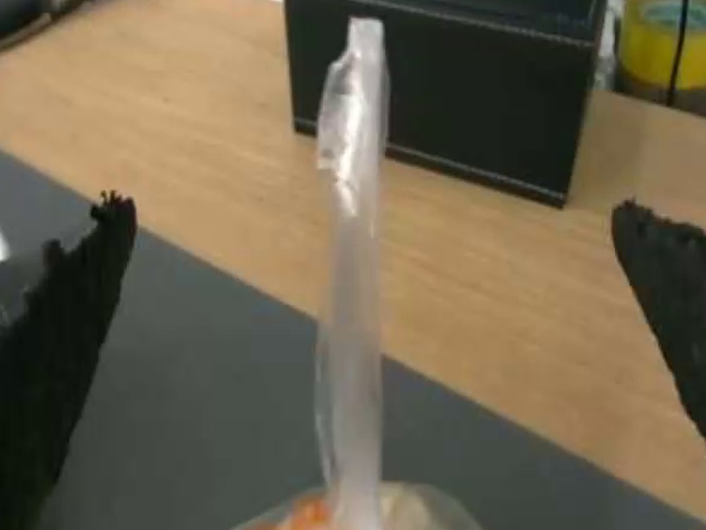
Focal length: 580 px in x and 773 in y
Let me know the depth of the point at <649, 420>. Don't use digits. -> Twenty-nine centimetres
Which is closer to where the photo was taken from, the point at <597, 324> or the point at <511, 511>? -> The point at <511, 511>
Depth estimate for the point at <442, 291>, please. Don't use digits. -> Thirty-four centimetres
Is the point at <127, 53> or the point at <628, 498> the nearer one? -> The point at <628, 498>
